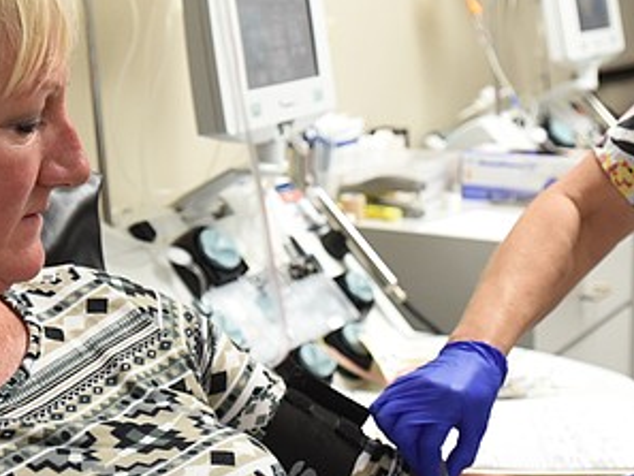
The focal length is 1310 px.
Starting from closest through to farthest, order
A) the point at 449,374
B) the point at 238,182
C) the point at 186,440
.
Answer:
the point at 186,440
the point at 449,374
the point at 238,182

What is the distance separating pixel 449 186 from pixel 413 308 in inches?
17.8

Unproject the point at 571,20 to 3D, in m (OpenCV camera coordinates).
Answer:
(0.61, -0.52, 3.09)

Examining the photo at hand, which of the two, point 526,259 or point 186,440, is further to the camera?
point 526,259

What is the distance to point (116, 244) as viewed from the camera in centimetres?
185

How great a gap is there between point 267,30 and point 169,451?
0.96 m

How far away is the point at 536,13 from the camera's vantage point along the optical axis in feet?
11.1

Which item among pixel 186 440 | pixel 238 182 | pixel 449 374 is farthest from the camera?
pixel 238 182

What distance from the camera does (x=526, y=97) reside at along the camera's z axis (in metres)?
3.46

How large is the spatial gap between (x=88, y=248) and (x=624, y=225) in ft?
2.02

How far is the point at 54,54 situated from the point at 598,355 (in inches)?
65.5

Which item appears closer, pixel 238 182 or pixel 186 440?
pixel 186 440

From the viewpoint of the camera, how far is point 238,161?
2.38m

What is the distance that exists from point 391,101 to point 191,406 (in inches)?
71.7

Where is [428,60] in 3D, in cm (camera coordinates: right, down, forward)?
(26, -42, 304)

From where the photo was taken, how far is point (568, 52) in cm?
308

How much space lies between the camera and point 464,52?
320cm

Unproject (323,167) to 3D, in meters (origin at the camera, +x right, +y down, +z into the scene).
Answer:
(0.01, -0.12, 2.28)

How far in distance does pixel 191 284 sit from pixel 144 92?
18.2 inches

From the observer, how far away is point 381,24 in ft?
9.26

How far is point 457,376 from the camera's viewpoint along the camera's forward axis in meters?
1.32

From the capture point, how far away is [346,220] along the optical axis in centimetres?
205
